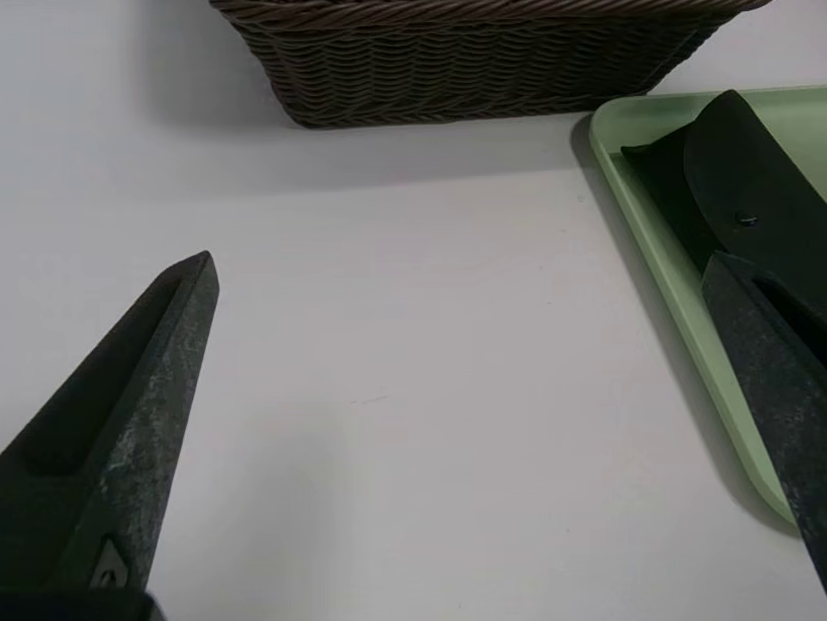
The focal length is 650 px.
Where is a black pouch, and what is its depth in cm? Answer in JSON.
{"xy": [733, 194], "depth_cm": 32.4}
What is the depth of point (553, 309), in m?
0.318
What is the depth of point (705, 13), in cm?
32.7
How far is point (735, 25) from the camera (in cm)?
47.6
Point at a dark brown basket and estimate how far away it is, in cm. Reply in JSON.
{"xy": [419, 55], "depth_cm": 33.3}
